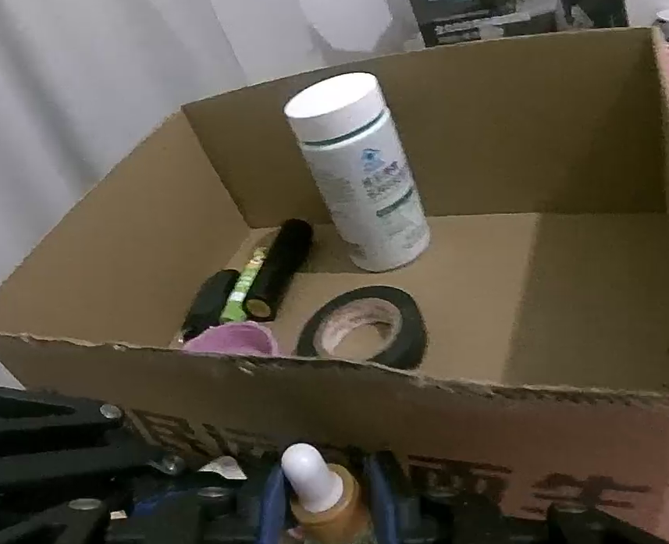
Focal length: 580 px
Prompt: Need the closer of the spot at (172, 289) and the spot at (46, 83) to the camera.
Response: the spot at (172, 289)

Prompt: Can you tell how far the spot at (322, 256) is from the camera? Roughly is fine.
Response: 40 centimeters

Prompt: Estimate the distance that separates the spot at (497, 295) and the spot at (46, 83). Roughly is fine.
Response: 121 centimeters

Prompt: What's the z-distance of the spot at (395, 68) from the camera? Roughly is fine.
Response: 33 centimeters

Prompt: Which lies at a shorter distance from the camera: the spot at (497, 295) or the spot at (259, 124)?
Response: the spot at (497, 295)

